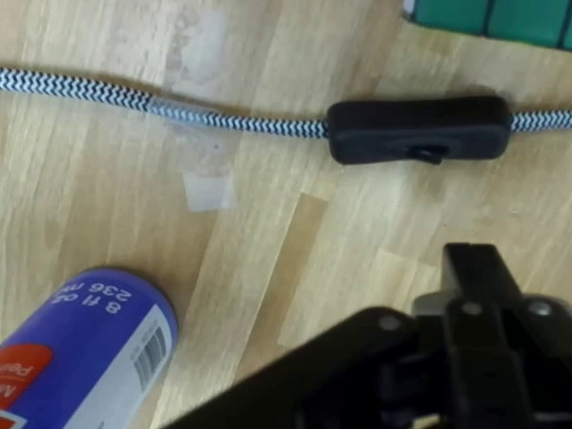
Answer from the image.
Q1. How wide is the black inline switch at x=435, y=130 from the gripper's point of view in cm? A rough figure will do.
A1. 2

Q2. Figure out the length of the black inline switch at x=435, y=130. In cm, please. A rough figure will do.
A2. 6

